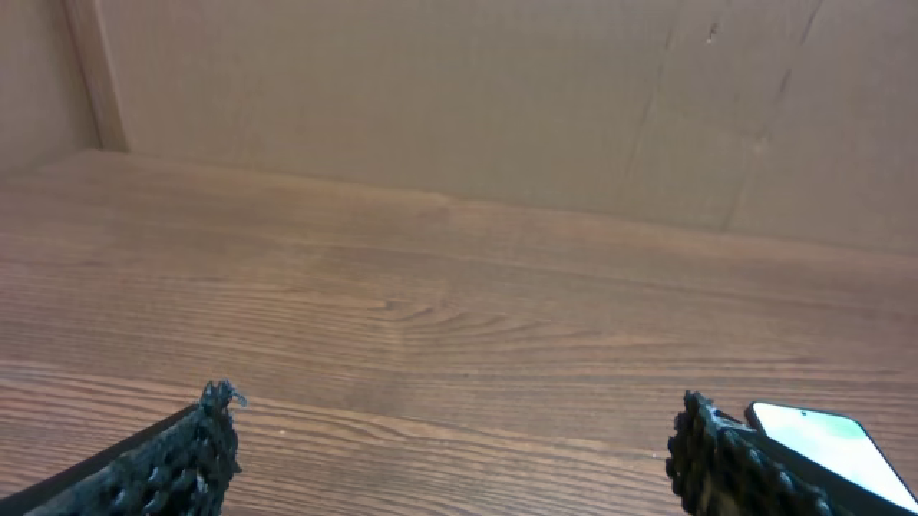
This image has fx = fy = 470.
The phone @ x=821, y=435 sits 34 cm from the gripper's fingertips.
